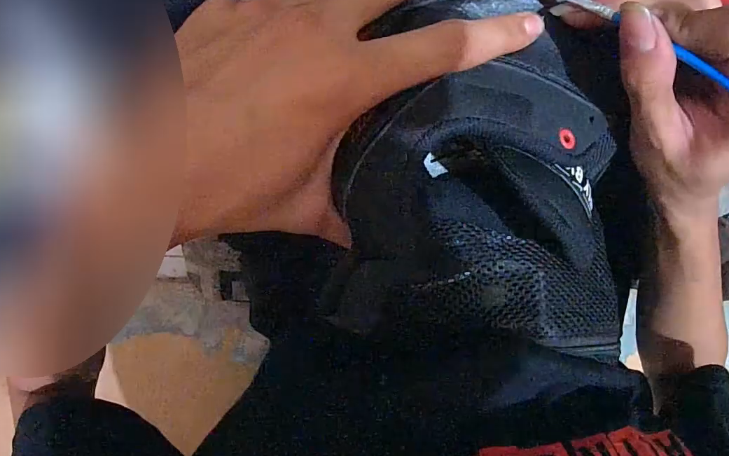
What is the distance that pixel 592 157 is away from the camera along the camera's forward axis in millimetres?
163

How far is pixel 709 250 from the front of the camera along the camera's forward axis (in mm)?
197

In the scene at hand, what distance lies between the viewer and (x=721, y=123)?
0.118m

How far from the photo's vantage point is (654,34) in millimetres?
109

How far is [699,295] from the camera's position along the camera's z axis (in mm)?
217

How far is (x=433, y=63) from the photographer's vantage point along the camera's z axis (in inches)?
5.51
